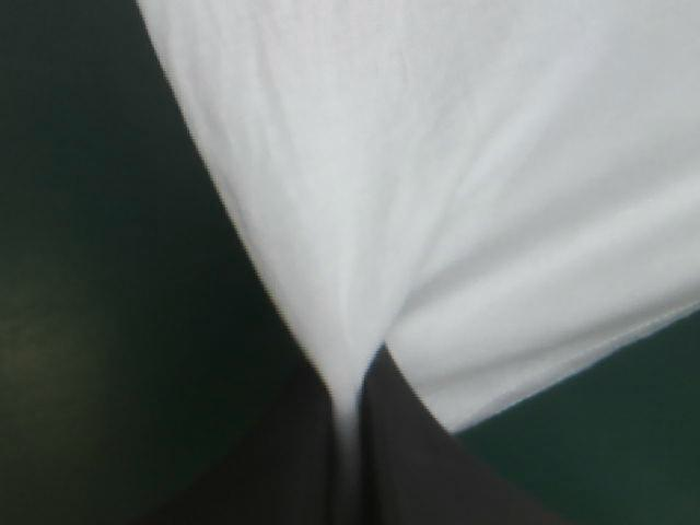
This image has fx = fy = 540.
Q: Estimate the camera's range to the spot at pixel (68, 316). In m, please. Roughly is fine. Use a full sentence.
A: The range from the camera to the spot at pixel (68, 316) is 0.17 meters.
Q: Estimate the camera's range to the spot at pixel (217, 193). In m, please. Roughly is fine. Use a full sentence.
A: The range from the camera to the spot at pixel (217, 193) is 0.17 meters.
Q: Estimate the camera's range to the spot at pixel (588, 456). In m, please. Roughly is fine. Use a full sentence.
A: The range from the camera to the spot at pixel (588, 456) is 0.19 meters.
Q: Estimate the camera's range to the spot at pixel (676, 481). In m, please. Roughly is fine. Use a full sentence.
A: The range from the camera to the spot at pixel (676, 481) is 0.19 meters.
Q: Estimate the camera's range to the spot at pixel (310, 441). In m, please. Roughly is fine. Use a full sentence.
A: The range from the camera to the spot at pixel (310, 441) is 0.08 meters.
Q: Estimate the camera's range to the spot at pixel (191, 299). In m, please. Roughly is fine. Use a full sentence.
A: The range from the camera to the spot at pixel (191, 299) is 0.17 meters.
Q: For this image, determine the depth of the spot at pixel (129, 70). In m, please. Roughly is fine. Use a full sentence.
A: The camera's distance to the spot at pixel (129, 70) comes out to 0.16 meters.
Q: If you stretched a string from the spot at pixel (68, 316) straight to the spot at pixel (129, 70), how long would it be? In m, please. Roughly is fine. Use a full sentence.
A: The 3D distance between the spot at pixel (68, 316) and the spot at pixel (129, 70) comes to 0.08 meters.
